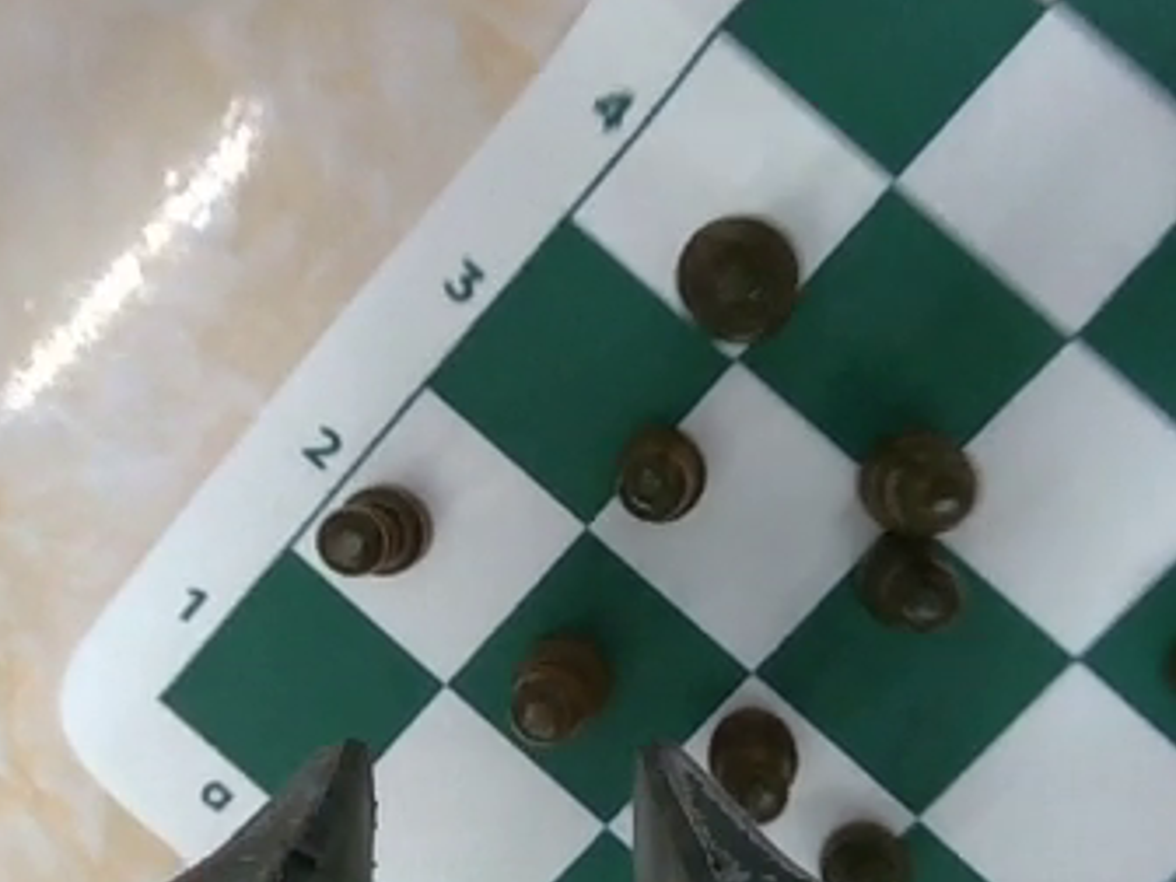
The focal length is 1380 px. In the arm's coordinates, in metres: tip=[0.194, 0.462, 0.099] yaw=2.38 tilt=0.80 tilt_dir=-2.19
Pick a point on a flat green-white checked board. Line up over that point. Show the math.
Flat green-white checked board: at (1002, 71)
Where the gripper would land: (569, 686)
Error right in the image ≈ 0.065 m
Error up in the image ≈ 0.097 m
Image right, in the arm's axes = (cos(yaw), sin(yaw)) = (cos(2.38), sin(2.38)) = (-0.724, 0.690)
Image up, in the arm's axes = (-sin(yaw), cos(yaw)) = (-0.690, -0.724)
Move = error right × image right + error up × image up = 0.065 × (-0.724, 0.690) + 0.097 × (-0.690, -0.724) = (-0.114, -0.025) m
Target = tip + move = (0.194, 0.462) + (-0.114, -0.025) = (0.080, 0.437) m
Distance to move = √((-0.114)² + (-0.025)²) = 0.117 m
Already lined up (within 0.02 m)? 0.117 ≥ 0.02, so no
